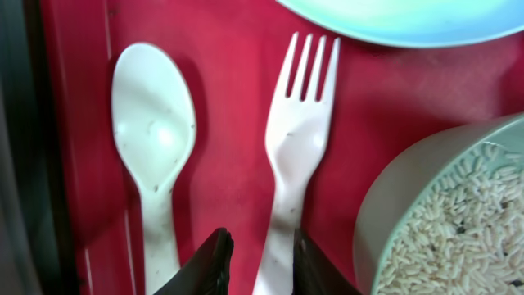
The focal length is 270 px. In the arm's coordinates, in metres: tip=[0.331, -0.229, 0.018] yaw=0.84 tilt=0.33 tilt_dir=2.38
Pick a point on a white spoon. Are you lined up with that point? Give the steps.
White spoon: pixel (151, 103)
Spot straight below the gripper: (260, 217)
Error right in the picture ≈ -0.043 m
Error up in the picture ≈ 0.049 m
Picture right, in the arm's axes = (cos(yaw), sin(yaw)) = (cos(0.84), sin(0.84)) = (0.667, 0.745)
Picture up, in the arm's axes = (-sin(yaw), cos(yaw)) = (-0.745, 0.667)
Move = error right × picture right + error up × picture up = -0.043 × (0.667, 0.745) + 0.049 × (-0.745, 0.667) = (-0.065, 0.001) m
New position = tip + move = (0.331, -0.229) + (-0.065, 0.001) = (0.266, -0.228) m
Distance to move = √((-0.065)² + 0.001²) = 0.065 m
Lined up (within 0.02 m)? 0.065 ≥ 0.02, so no
